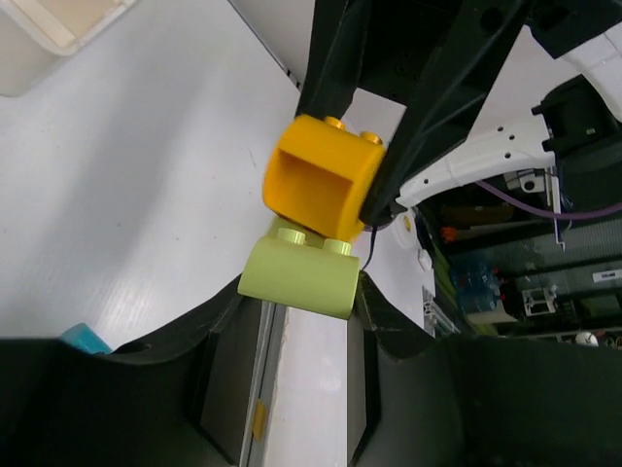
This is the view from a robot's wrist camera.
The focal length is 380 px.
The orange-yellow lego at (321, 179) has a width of 3.8 cm.
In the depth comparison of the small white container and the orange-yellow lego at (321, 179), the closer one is the orange-yellow lego.
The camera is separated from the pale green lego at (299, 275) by 10.6 cm.
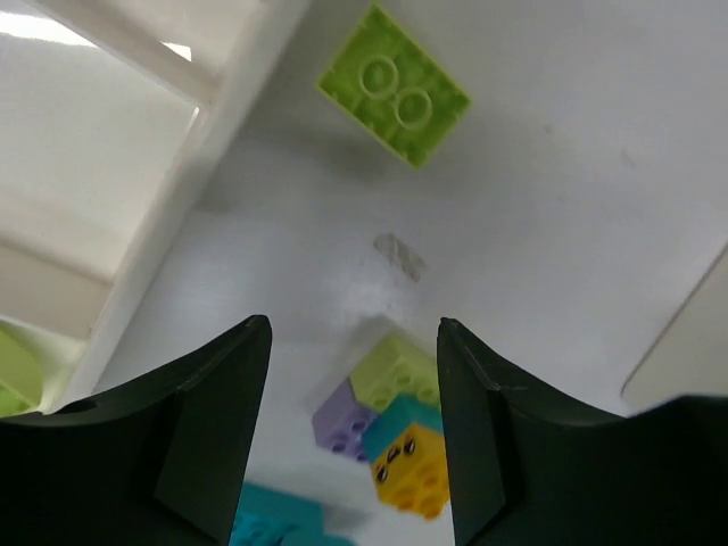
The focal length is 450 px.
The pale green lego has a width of 3.0 cm.
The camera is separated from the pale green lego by 14.9 cm.
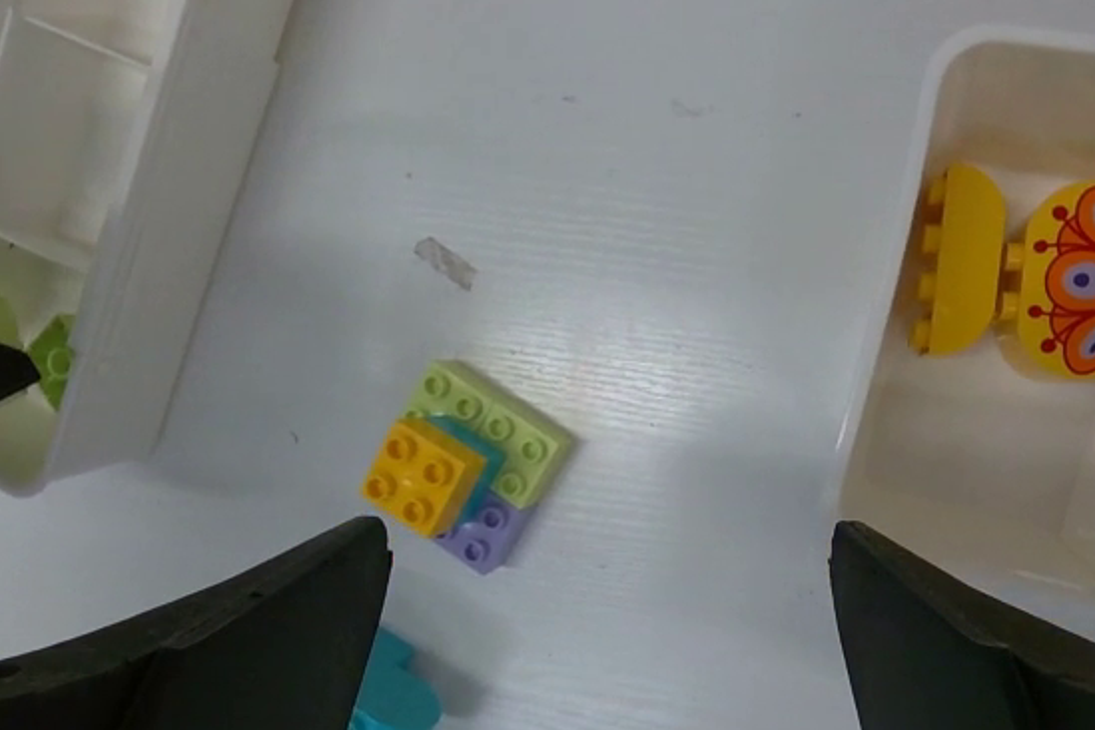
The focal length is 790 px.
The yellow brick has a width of 2.1 cm.
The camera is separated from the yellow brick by 25.5 cm.
